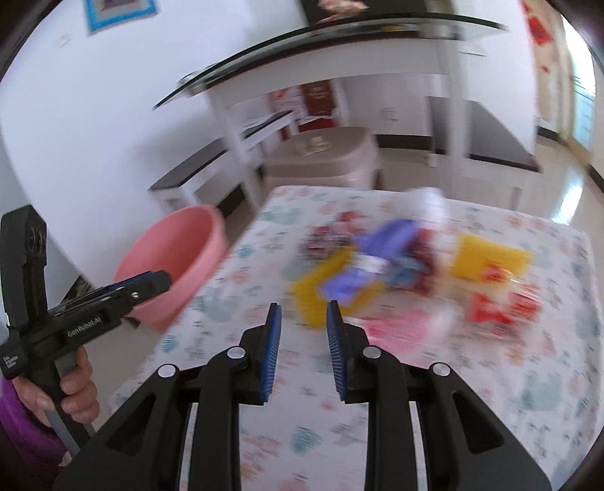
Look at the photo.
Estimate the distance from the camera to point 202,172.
847 mm

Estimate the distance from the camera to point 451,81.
280 mm

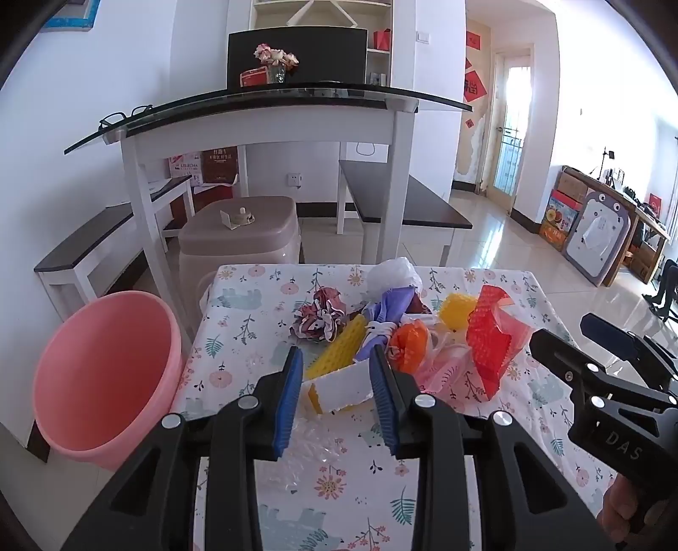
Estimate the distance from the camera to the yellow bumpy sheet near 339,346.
230 mm

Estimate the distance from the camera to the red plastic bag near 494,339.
180 mm

